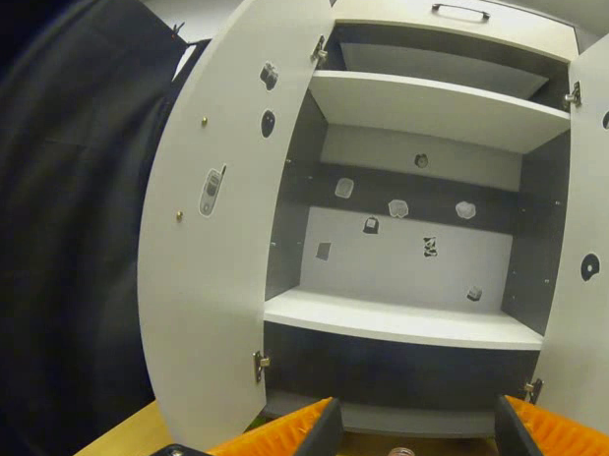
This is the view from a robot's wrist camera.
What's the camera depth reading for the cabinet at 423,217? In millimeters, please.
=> 703
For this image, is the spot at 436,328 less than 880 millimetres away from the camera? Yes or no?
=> Yes
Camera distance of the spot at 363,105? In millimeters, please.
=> 618
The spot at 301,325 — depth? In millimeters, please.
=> 476
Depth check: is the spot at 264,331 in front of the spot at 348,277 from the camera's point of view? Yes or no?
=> Yes
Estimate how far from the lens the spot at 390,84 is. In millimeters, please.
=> 492
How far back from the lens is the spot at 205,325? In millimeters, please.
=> 326
